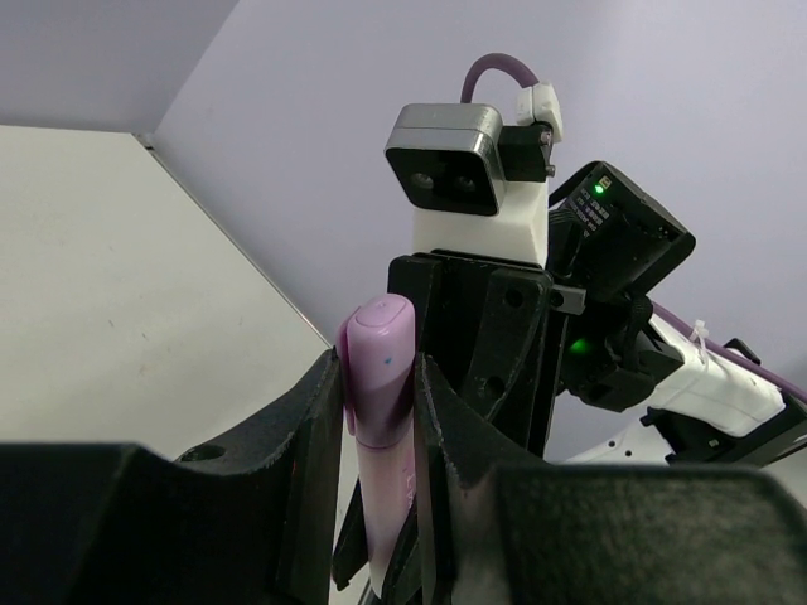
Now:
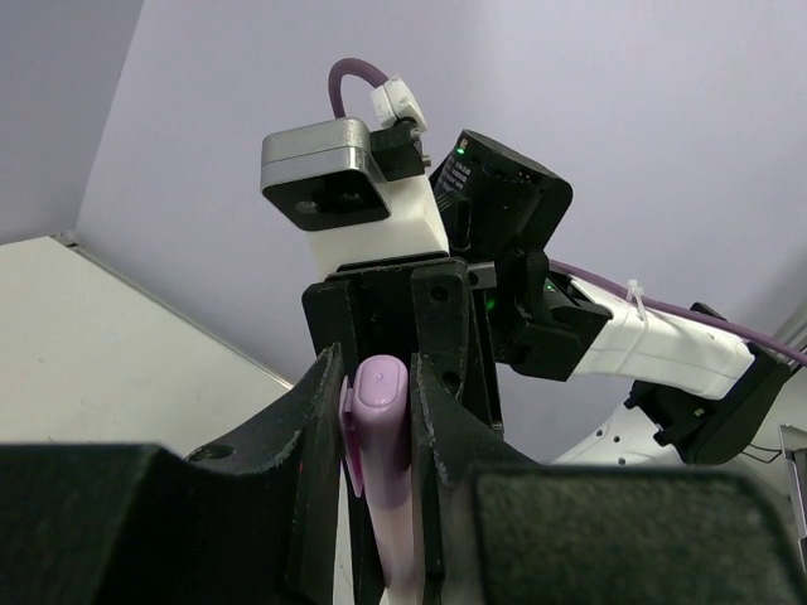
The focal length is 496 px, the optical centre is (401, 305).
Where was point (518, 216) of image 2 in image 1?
moved
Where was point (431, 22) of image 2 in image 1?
[555, 22]
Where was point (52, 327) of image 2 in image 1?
[123, 219]
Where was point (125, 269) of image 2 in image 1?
[191, 183]
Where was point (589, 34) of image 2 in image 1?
[703, 74]
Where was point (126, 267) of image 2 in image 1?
[193, 182]
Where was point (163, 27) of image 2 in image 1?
out of view
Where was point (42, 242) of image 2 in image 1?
[123, 138]
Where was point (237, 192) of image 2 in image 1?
[320, 137]
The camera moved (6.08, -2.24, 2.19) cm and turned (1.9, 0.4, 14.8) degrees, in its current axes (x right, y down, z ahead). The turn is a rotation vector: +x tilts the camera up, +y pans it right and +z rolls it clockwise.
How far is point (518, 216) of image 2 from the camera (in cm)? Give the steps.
Match in image 1: it moved, so can't triangulate
Depth by eye: about 25.7 cm
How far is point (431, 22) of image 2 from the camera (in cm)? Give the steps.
Match in image 1: (555, 22)
Lens distortion: small
With the camera's turn undone = (555, 22) rotated by (-1.9, -0.4, -14.8) degrees = (475, 15)
Parallax in x = 475 - 431 = 44 px
Pixels from centre = 475 - 401 = 74 px
Depth = (focal length * move right - pixels from centre * move ahead) / parallax = (496 * 6.08 - 74 * 2.19) / 44 = (3015.68 - 162.06) / 44 = 2853.62 / 44 = 64.9 cm
